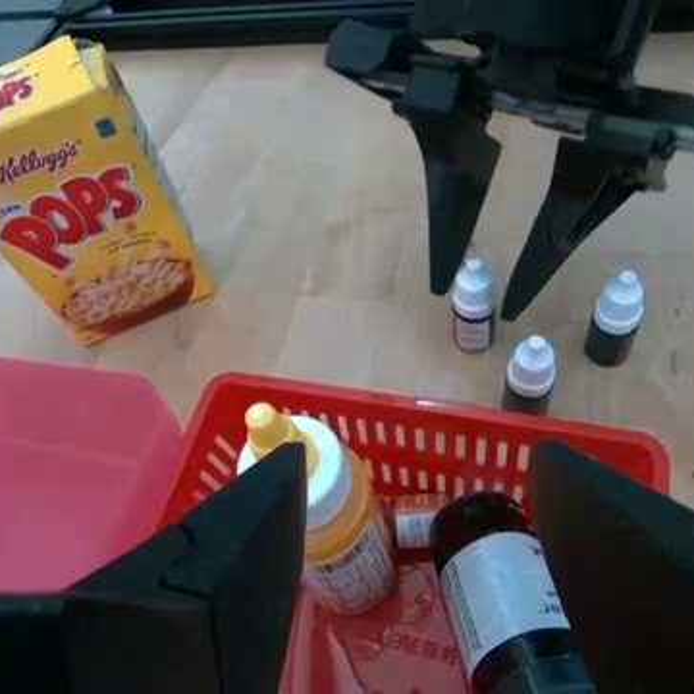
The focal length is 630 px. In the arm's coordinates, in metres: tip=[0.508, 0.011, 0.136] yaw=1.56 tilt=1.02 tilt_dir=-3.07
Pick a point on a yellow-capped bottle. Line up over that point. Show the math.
Yellow-capped bottle: pixel (349, 556)
Spot straight below the gripper: (440, 645)
Error right in the image ~ -0.022 m
Error up in the image ~ 0.011 m
Image right, in the arm's axes = (cos(yaw), sin(yaw)) = (cos(1.56), sin(1.56)) = (0.011, 1.000)
Image up, in the arm's axes = (-sin(yaw), cos(yaw)) = (-1.000, 0.011)
Move = error right * image right + error up * image up = -0.022 * (0.011, 1.000) + 0.011 * (-1.000, 0.011) = (-0.011, -0.022) m
New position = tip + move = (0.508, 0.011) + (-0.011, -0.022) = (0.497, -0.011) m
Length of the move = sqrt((-0.011)**2 + (-0.022)**2) = 0.025 m
Lined up before moving (within 0.02 m)? 0.025 >= 0.02, so no
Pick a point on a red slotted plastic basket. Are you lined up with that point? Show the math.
Red slotted plastic basket: pixel (436, 446)
Spot straight below the gripper: (440, 645)
Error right in the image ~ 0.004 m
Error up in the image ~ 0.055 m
Image right, in the arm's axes = (cos(yaw), sin(yaw)) = (cos(1.56), sin(1.56)) = (0.011, 1.000)
Image up, in the arm's axes = (-sin(yaw), cos(yaw)) = (-1.000, 0.011)
Move = error right * image right + error up * image up = 0.004 * (0.011, 1.000) + 0.055 * (-1.000, 0.011) = (-0.055, 0.005) m
New position = tip + move = (0.508, 0.011) + (-0.055, 0.005) = (0.453, 0.016) m
Length of the move = sqrt((-0.055)**2 + 0.005**2) = 0.055 m
Lined up (within 0.02 m)? 0.055 >= 0.02, so no
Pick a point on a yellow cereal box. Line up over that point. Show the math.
Yellow cereal box: pixel (37, 151)
Spot straight below the gripper: (440, 645)
Error right in the image ~ -0.134 m
Error up in the image ~ 0.150 m
Image right, in the arm's axes = (cos(yaw), sin(yaw)) = (cos(1.56), sin(1.56)) = (0.011, 1.000)
Image up, in the arm's axes = (-sin(yaw), cos(yaw)) = (-1.000, 0.011)
Move = error right * image right + error up * image up = -0.134 * (0.011, 1.000) + 0.150 * (-1.000, 0.011) = (-0.151, -0.132) m
New position = tip + move = (0.508, 0.011) + (-0.151, -0.132) = (0.357, -0.121) m
Length of the move = sqrt((-0.151)**2 + (-0.132)**2) = 0.201 m
Lined up before moving (within 0.02 m)? 0.201 >= 0.02, so no
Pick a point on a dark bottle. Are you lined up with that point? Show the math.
Dark bottle: pixel (619, 301)
Spot straight below the gripper: (440, 645)
Error right in the image ~ 0.077 m
Error up in the image ~ 0.107 m
Image right, in the arm's axes = (cos(yaw), sin(yaw)) = (cos(1.56), sin(1.56)) = (0.011, 1.000)
Image up, in the arm's axes = (-sin(yaw), cos(yaw)) = (-1.000, 0.011)
Move = error right * image right + error up * image up = 0.077 * (0.011, 1.000) + 0.107 * (-1.000, 0.011) = (-0.106, 0.078) m
New position = tip + move = (0.508, 0.011) + (-0.106, 0.078) = (0.402, 0.089) m
Length of the move = sqrt((-0.106)**2 + 0.078**2) = 0.132 m
Lined up (within 0.02 m)? 0.132 >= 0.02, so no
